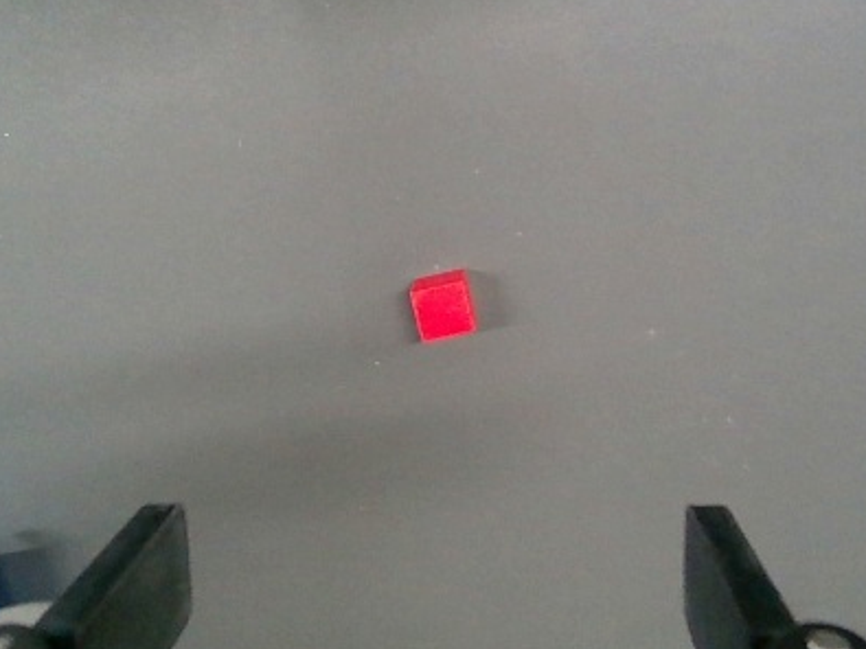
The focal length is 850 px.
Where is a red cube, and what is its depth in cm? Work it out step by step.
Location: (441, 299)
Endpoints: (413, 312), (473, 300)
Size in the image = √((473 - 413)² + (312 - 300)²) = 61 px
Physical size ≈ 4.0 cm
Distance from the camera = focal length · physical size / size in the image = 850 · 4.0 / 61 = 55.7 cm
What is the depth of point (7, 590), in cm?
61.8
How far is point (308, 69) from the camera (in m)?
0.557
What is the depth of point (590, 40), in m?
0.554
